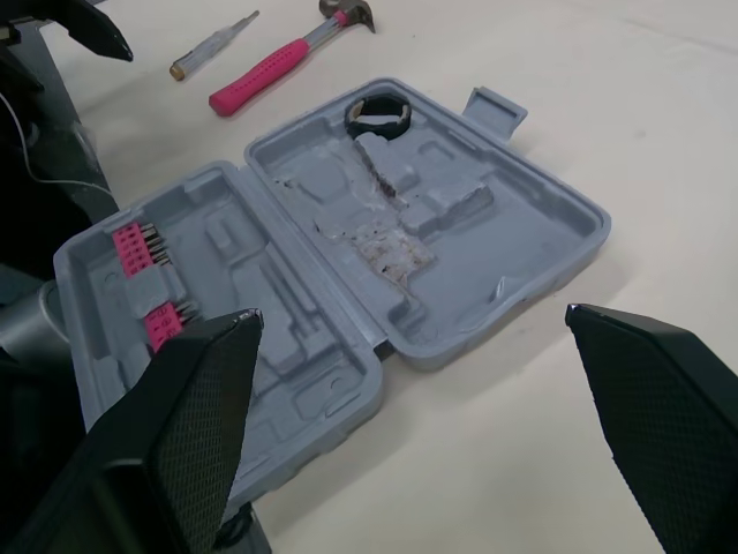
For this image, is the camera closer to point 260,494 or not, when compared with point 200,72? Reply YES or NO.

YES

What depth does the camera see point 371,169 at?

~0.280 m

I need to know if point 173,254 is closer than 0.6 m to the camera. Reply YES or NO.

YES

Not the pixel distance, the real one: how far is point 260,494 from point 371,169?

~0.190 m

Which is nearer to us in this shot, point 306,143 or point 639,496?

point 639,496

At what distance from the camera does point 348,354 appear?

~0.197 m

Estimate, in the real 3D scene, the distance from point 173,254 to point 639,496.

~0.259 m

What is the distance between point 348,354 and point 306,143, measured point to point?

~0.174 m

